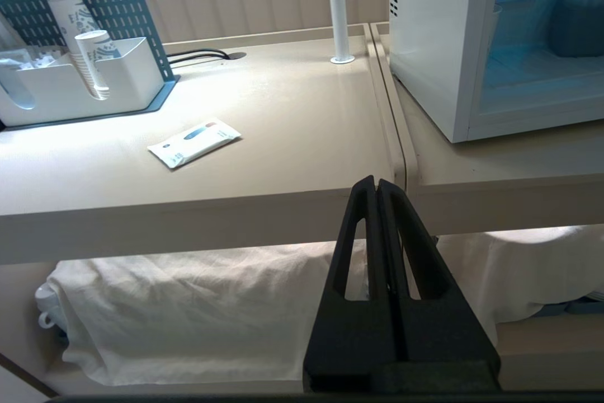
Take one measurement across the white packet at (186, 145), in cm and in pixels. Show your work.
Real size ≈ 12.0 cm
Opposite edges: (159, 158), (230, 127)
Size in the image = √((230 − 159)² + (158 − 127)²) = 77 px
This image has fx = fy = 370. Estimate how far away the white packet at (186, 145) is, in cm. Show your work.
Depth = focal length × real size / size in the image = 370 × 12.0 / 77 = 57.7 cm
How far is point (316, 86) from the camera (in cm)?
73.6
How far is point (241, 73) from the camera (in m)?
0.836
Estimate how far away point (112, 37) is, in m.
0.749
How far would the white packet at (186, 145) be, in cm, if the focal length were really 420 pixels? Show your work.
Depth = focal length × real size / size in the image = 420 × 12.0 / 77 = 65.5 cm
